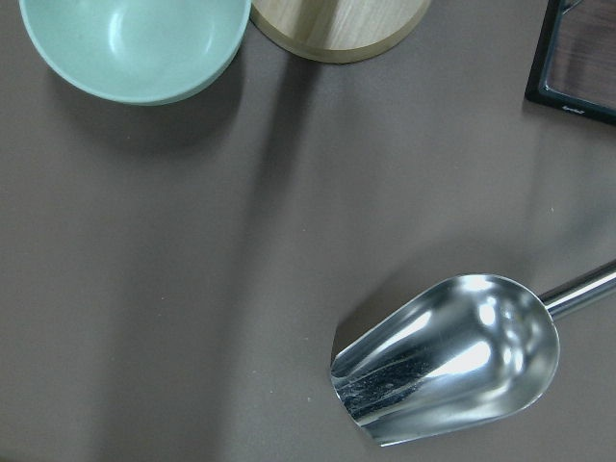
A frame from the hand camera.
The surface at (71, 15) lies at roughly 28.7cm from the camera.
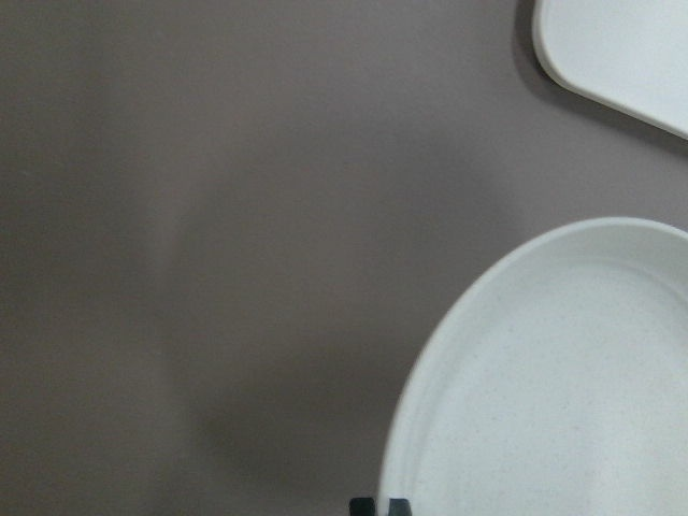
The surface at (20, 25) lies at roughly 20.8cm from the camera.
